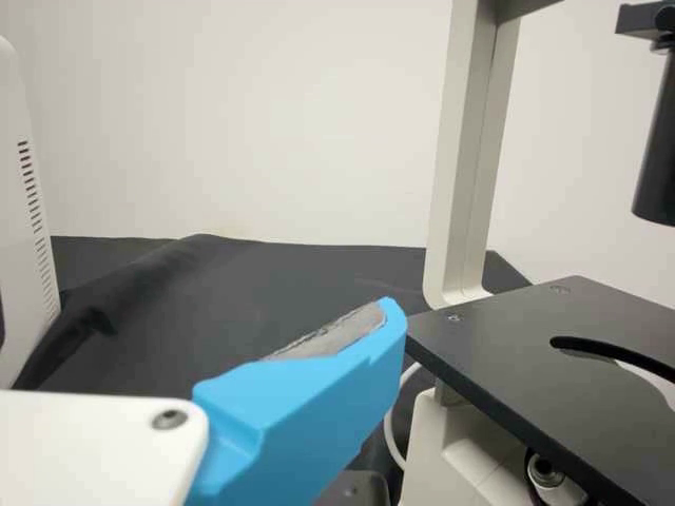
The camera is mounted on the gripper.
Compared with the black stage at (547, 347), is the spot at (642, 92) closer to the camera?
nope
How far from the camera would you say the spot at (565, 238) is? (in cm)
104.7 centimetres.
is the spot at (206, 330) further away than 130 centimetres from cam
nope
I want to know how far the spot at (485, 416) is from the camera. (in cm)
The camera is 31.9 centimetres from the spot at (485, 416).
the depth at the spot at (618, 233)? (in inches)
Roughly 40.5 inches.
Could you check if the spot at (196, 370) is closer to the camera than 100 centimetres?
yep
